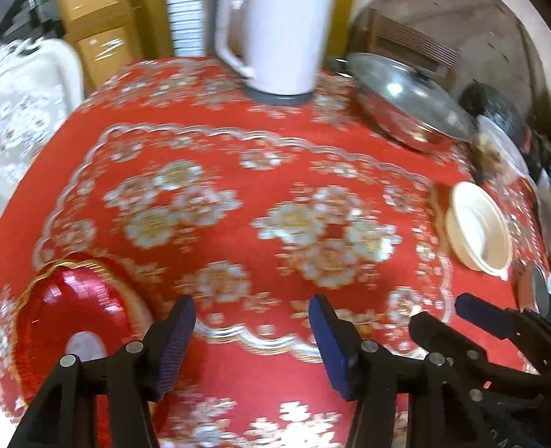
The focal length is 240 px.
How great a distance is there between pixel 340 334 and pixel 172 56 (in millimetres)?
1173

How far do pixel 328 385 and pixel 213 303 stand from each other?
13.9 cm

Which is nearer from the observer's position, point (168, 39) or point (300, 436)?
point (300, 436)

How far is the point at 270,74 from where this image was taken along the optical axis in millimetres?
340

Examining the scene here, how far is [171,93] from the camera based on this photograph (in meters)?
0.387

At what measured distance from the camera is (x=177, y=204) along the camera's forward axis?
0.878 feet

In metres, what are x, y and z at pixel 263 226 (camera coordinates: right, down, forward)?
(-0.014, 0.003, 0.265)

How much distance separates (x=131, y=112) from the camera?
0.354 meters

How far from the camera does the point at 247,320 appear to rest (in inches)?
8.49

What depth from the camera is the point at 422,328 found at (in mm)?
108

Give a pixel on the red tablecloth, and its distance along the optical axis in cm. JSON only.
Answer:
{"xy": [248, 175], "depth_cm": 29.9}

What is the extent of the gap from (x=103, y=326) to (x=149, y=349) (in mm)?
121

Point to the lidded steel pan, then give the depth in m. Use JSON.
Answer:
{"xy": [410, 100], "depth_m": 0.408}

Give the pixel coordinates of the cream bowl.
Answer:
[479,234]

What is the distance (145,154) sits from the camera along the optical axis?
0.994 feet

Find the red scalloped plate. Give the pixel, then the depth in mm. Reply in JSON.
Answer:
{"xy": [67, 313], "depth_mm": 139}

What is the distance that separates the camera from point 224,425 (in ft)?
0.532

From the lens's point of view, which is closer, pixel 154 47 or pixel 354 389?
pixel 354 389

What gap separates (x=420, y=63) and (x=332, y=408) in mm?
1066

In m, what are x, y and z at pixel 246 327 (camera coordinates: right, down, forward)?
(-0.026, 0.097, 0.213)

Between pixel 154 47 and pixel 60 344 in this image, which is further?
pixel 154 47
